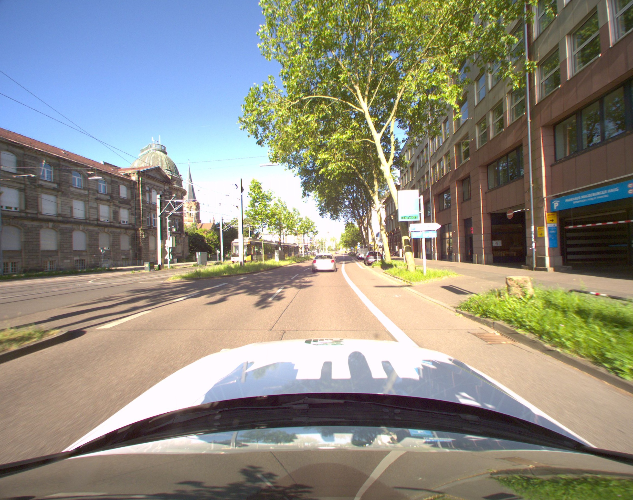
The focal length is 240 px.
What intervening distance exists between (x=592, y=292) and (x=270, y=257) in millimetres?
33921

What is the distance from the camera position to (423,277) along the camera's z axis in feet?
36.0

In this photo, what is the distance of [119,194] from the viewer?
41.2m

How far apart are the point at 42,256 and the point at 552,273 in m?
50.3

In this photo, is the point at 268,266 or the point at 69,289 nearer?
the point at 69,289

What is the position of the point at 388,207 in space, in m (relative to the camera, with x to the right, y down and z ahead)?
(16.25, -9.75, 56.82)

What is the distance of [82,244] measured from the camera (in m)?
35.1

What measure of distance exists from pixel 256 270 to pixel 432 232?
20.9 metres

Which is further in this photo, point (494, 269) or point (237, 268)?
point (237, 268)

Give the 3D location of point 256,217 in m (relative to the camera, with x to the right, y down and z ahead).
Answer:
(-6.22, -2.95, 22.91)

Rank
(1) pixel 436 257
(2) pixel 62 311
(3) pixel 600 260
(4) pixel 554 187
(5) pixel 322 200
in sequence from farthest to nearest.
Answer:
1. (5) pixel 322 200
2. (1) pixel 436 257
3. (3) pixel 600 260
4. (4) pixel 554 187
5. (2) pixel 62 311

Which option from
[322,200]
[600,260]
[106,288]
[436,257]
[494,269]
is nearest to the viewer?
[106,288]

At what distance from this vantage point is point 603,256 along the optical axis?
51.1 feet

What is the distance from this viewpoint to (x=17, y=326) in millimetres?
4260

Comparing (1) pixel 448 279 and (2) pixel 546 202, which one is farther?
(2) pixel 546 202

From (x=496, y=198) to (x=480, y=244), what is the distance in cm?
345

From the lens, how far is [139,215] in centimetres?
4379

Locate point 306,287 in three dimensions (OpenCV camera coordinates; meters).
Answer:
(-0.62, 1.62, 10.12)

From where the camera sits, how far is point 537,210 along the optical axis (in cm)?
1243

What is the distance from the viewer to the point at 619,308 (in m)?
4.08

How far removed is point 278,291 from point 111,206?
45650 mm

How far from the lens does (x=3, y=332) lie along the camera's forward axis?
4082 millimetres

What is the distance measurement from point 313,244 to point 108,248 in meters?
37.8
